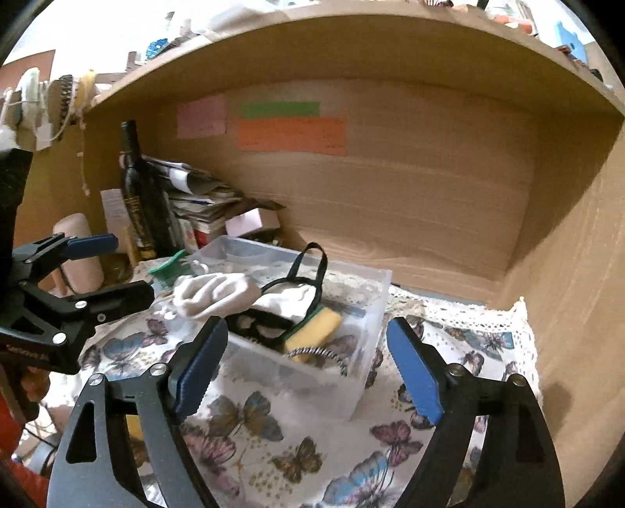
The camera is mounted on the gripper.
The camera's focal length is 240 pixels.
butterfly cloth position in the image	<254, 430>
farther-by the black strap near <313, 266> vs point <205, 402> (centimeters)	11.7
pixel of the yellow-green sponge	<313, 328>
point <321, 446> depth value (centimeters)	16.9
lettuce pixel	Not in frame.
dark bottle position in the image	<141, 195>
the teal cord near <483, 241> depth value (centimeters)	Not in frame.
